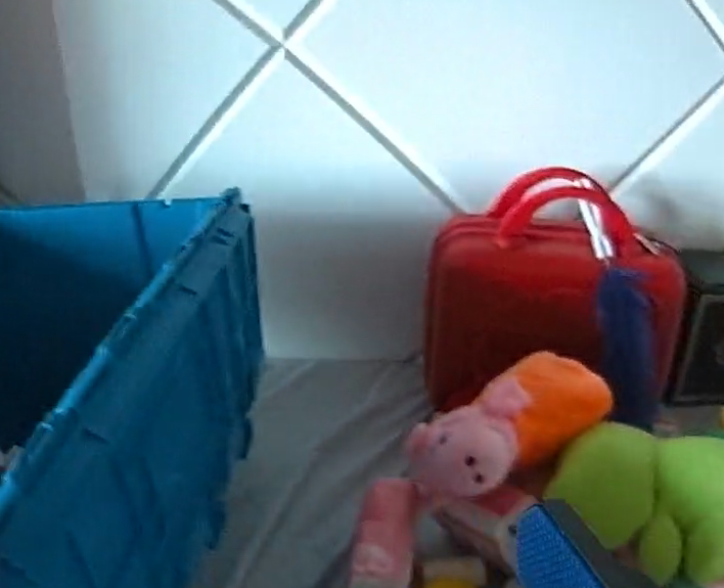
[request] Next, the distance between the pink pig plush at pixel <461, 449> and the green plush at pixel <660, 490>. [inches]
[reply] Approx. 7.0 in
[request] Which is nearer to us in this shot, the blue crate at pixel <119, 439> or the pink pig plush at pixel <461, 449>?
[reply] The blue crate
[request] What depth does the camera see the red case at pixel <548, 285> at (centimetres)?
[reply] Approx. 64.4 cm
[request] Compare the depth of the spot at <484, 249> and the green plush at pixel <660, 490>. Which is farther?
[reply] The spot at <484, 249>
